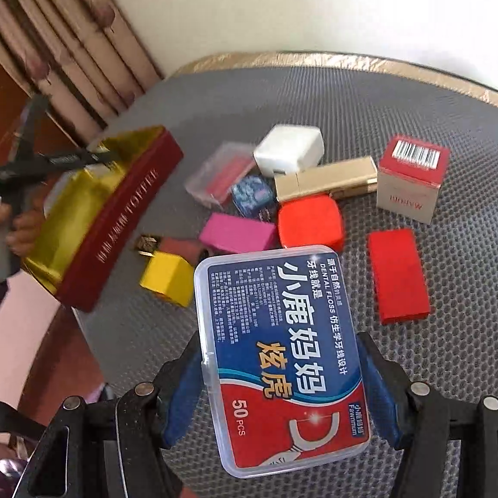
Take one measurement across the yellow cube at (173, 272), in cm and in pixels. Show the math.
Physical span ≈ 3.5 cm
Edge pixels: (162, 298), (181, 256)
Span in the image = √((181 − 162)² + (298 − 256)²) = 46 px
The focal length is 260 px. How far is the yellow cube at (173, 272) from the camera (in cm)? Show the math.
Depth = focal length × physical span / span in the image = 260 × 3.5 / 46 = 19.8 cm
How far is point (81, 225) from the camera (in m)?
0.310
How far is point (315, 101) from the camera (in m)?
0.272
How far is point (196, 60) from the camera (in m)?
0.521
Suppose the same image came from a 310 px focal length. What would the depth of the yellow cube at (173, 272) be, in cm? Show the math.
Depth = focal length × physical span / span in the image = 310 × 3.5 / 46 = 23.6 cm
